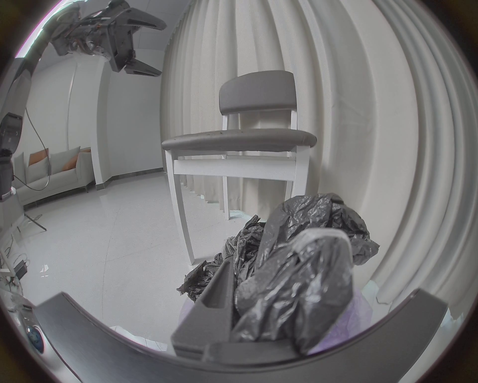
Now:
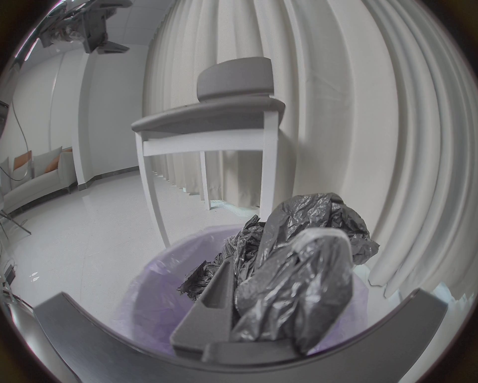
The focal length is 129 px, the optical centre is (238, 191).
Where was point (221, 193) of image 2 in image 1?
[240, 203]
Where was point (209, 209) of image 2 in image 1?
[228, 219]
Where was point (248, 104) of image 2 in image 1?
[282, 138]
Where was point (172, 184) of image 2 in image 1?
[190, 190]
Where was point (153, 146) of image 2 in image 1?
[183, 165]
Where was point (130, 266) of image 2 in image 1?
[153, 272]
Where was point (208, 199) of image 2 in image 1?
[228, 209]
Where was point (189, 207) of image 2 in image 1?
[208, 215]
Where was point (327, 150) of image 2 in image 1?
[349, 174]
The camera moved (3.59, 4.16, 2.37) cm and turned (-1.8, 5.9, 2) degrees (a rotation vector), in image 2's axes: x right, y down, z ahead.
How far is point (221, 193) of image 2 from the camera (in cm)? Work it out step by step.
Same point in image 1: (240, 203)
Lens distortion: small
Without the rotation = (240, 203) rotated by (1.8, -5.9, -2) degrees = (227, 199)
Shift in x = 227 - 221 = 6 px, too small to triangulate
Estimated depth: about 80.4 cm
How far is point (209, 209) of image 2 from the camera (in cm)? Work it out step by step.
Same point in image 1: (228, 219)
Lens distortion: small
Without the rotation = (228, 219) rotated by (1.8, -5.9, -2) degrees = (216, 216)
Shift in x = 216 - 209 = 7 px, too small to triangulate
Estimated depth: about 75.0 cm
